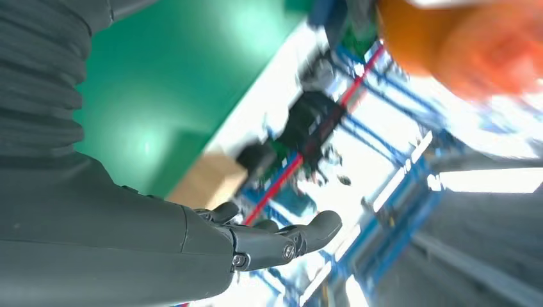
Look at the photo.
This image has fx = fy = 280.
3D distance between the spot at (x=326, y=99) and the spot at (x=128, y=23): 1.58 meters.
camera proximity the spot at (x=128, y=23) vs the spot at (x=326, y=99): The spot at (x=128, y=23).
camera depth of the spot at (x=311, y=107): 1.87 meters.
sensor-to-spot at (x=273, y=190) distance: 2.59 meters.
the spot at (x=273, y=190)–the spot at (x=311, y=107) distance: 1.00 meters.
